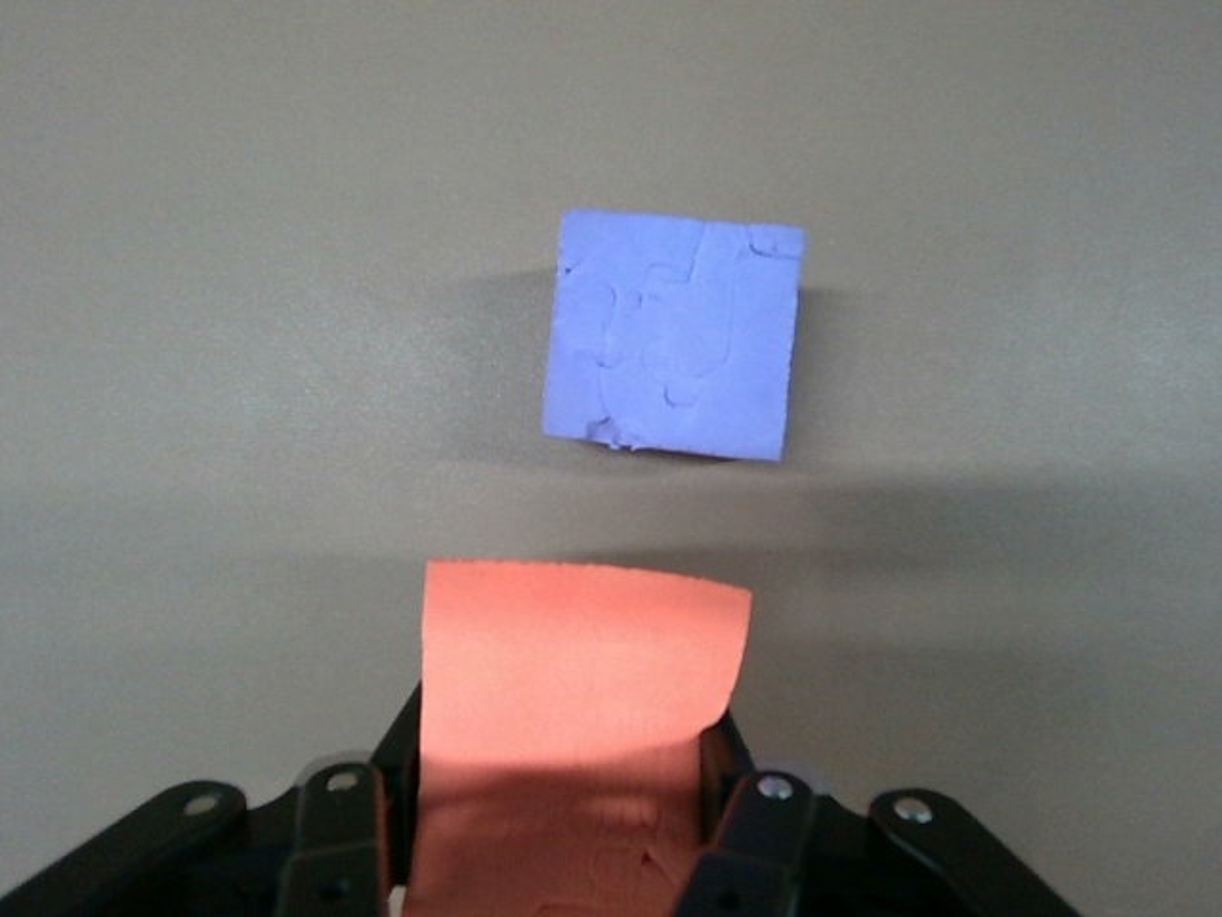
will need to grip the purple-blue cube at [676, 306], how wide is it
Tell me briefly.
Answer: Around 6 centimeters across.
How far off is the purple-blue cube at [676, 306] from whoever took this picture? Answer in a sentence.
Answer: Its depth is about 19 centimeters.
